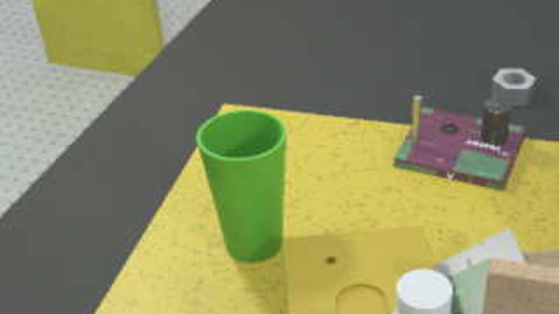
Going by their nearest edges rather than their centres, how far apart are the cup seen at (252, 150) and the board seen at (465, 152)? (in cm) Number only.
13

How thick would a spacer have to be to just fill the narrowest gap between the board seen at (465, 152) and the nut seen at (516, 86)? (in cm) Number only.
5

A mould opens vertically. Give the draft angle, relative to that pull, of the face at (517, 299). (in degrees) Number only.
0

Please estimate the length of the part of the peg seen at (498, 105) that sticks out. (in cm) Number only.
4

